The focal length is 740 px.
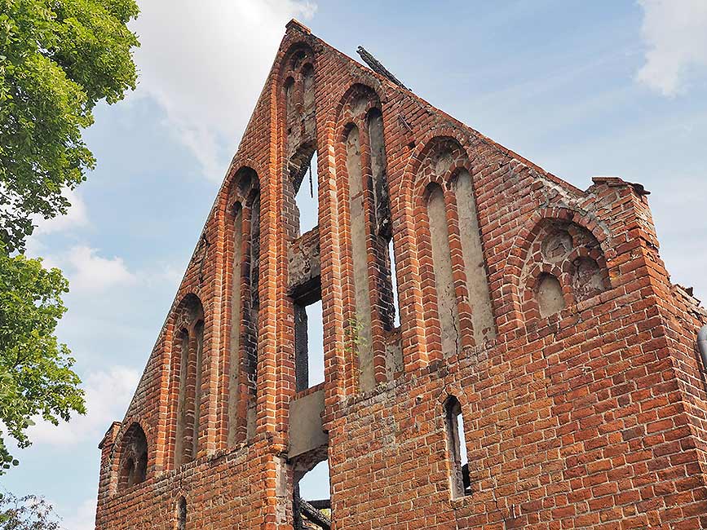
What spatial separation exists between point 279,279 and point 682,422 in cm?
616

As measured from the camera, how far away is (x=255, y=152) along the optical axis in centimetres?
1211

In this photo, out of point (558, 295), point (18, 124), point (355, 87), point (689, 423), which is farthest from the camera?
point (355, 87)

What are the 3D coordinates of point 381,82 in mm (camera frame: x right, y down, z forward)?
(382, -2509, 10204)

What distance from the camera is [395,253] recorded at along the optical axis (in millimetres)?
8798

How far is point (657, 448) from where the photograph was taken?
589cm

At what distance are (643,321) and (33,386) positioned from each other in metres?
6.55

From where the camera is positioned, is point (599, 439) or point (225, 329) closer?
point (599, 439)

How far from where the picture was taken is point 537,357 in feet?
22.8

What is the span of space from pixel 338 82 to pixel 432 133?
2.51 metres

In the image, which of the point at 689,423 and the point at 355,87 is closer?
the point at 689,423

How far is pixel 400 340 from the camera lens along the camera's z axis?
852 centimetres

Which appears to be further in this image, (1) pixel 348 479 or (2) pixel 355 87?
(2) pixel 355 87

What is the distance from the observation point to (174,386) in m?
11.8

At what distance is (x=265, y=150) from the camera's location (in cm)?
1189

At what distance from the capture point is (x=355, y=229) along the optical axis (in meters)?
9.80

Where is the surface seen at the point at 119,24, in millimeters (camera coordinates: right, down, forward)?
(-3429, -3519, 10850)

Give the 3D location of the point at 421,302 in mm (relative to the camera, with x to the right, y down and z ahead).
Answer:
(775, 429, 8385)

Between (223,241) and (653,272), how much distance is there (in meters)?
7.35

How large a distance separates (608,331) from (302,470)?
15.0 ft

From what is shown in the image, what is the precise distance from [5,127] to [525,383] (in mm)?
6874

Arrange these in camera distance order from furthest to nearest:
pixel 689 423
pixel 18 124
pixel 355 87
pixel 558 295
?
pixel 355 87 → pixel 18 124 → pixel 558 295 → pixel 689 423

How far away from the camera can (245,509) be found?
9395 millimetres
